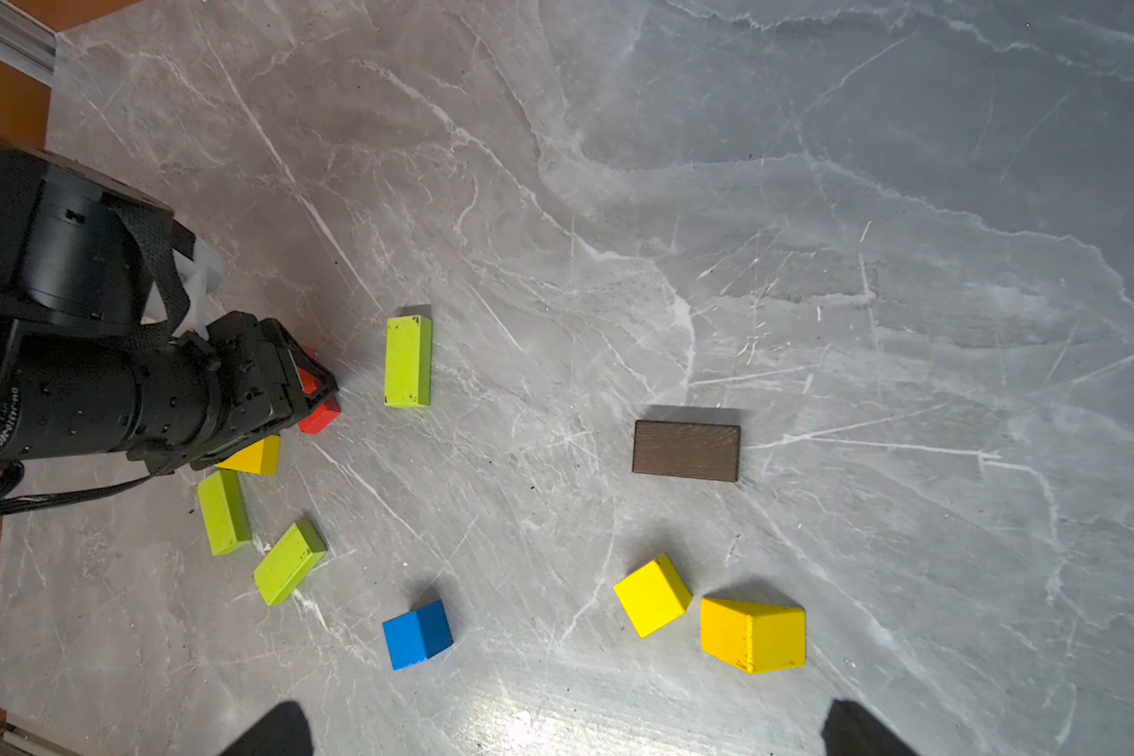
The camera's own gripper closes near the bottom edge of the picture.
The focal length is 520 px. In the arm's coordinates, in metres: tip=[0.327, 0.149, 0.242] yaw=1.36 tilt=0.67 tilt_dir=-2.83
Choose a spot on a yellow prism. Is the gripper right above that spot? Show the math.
Yellow prism: at (258, 465)
Going straight down, the gripper lands at: (706, 561)
Error right in the picture ~ -0.344 m
Error up in the picture ~ 0.058 m
Picture right, in the arm's axes = (cos(yaw), sin(yaw)) = (cos(1.36), sin(1.36)) = (0.209, 0.978)
Picture up, in the arm's axes = (-sin(yaw), cos(yaw)) = (-0.978, 0.209)
Move = error right * picture right + error up * picture up = -0.344 * (0.209, 0.978) + 0.058 * (-0.978, 0.209) = (-0.129, -0.324) m
Target = tip + move = (0.327, 0.149) + (-0.129, -0.324) = (0.198, -0.175) m
Distance to move = sqrt((-0.129)**2 + (-0.324)**2) = 0.349 m
Lined up (within 0.02 m)? 0.349 >= 0.02, so no
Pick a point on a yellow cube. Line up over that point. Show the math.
Yellow cube: at (652, 591)
Going straight down, the gripper lands at: (706, 561)
Error right in the picture ~ -0.026 m
Error up in the picture ~ -0.013 m
Picture right, in the arm's axes = (cos(yaw), sin(yaw)) = (cos(1.36), sin(1.36)) = (0.209, 0.978)
Picture up, in the arm's axes = (-sin(yaw), cos(yaw)) = (-0.978, 0.209)
Move = error right * picture right + error up * picture up = -0.026 * (0.209, 0.978) + (-0.013) * (-0.978, 0.209) = (0.007, -0.028) m
Target = tip + move = (0.327, 0.149) + (0.007, -0.028) = (0.334, 0.121) m
Distance to move = sqrt(0.007**2 + (-0.028)**2) = 0.029 m
Lined up already (within 0.02 m)? 0.029 >= 0.02, so no
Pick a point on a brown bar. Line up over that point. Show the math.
Brown bar: at (678, 449)
Going straight down, the gripper lands at: (706, 561)
Error right in the picture ~ -0.012 m
Error up in the picture ~ 0.061 m
Picture right, in the arm's axes = (cos(yaw), sin(yaw)) = (cos(1.36), sin(1.36)) = (0.209, 0.978)
Picture up, in the arm's axes = (-sin(yaw), cos(yaw)) = (-0.978, 0.209)
Move = error right * picture right + error up * picture up = -0.012 * (0.209, 0.978) + 0.061 * (-0.978, 0.209) = (-0.062, 0.001) m
Target = tip + move = (0.327, 0.149) + (-0.062, 0.001) = (0.265, 0.150) m
Distance to move = sqrt((-0.062)**2 + 0.001**2) = 0.062 m
Lined up already (within 0.02 m)? 0.062 >= 0.02, so no
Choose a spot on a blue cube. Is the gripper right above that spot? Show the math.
Blue cube: at (419, 633)
Going straight down, the gripper lands at: (706, 561)
Error right in the picture ~ -0.178 m
Error up in the picture ~ -0.047 m
Picture right, in the arm's axes = (cos(yaw), sin(yaw)) = (cos(1.36), sin(1.36)) = (0.209, 0.978)
Picture up, in the arm's axes = (-sin(yaw), cos(yaw)) = (-0.978, 0.209)
Move = error right * picture right + error up * picture up = -0.178 * (0.209, 0.978) + (-0.047) * (-0.978, 0.209) = (0.009, -0.184) m
Target = tip + move = (0.327, 0.149) + (0.009, -0.184) = (0.336, -0.035) m
Distance to move = sqrt(0.009**2 + (-0.184)**2) = 0.184 m
Lined up (within 0.02 m)? 0.184 >= 0.02, so no
